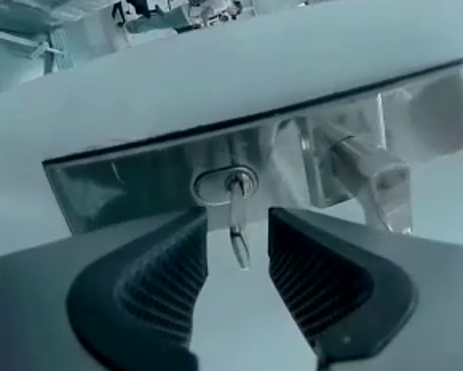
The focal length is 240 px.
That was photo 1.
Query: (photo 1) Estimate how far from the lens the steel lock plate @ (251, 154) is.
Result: Estimated at 14.2cm.
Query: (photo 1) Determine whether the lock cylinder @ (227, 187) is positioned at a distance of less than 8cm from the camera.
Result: nope
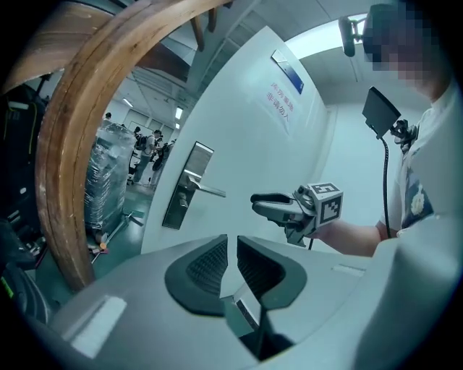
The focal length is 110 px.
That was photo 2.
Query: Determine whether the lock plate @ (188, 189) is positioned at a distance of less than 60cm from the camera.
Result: yep
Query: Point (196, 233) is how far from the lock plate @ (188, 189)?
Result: It comes to 20.0cm.
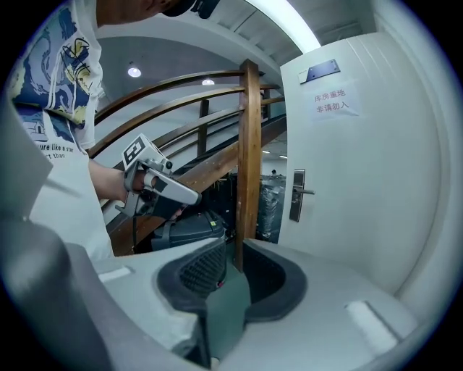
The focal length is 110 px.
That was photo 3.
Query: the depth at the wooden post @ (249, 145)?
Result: Depth: 84.1cm.
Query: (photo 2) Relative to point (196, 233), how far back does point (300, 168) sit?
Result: It's 18.6cm deeper.
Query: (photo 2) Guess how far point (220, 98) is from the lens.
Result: 31.4cm or so.
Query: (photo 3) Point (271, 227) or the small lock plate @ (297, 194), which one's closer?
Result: The closer one is the small lock plate @ (297, 194).
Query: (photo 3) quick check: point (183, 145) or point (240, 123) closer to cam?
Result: Point (240, 123), by the look of it.
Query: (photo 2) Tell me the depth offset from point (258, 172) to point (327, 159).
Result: It's 16.7cm deeper.
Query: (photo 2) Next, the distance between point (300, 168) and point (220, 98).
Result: roughly 57.6cm
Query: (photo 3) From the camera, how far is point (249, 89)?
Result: Maybe 78.1cm.
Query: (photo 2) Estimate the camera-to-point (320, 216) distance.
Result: Around 17.4cm.
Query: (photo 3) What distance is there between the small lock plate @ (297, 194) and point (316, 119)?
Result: Around 44.7cm, point to point.
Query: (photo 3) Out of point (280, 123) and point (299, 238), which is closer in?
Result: Point (299, 238) is closer to the camera.
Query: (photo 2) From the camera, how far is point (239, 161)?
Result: Looks like 41.3cm.
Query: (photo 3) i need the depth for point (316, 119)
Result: 46.2cm.
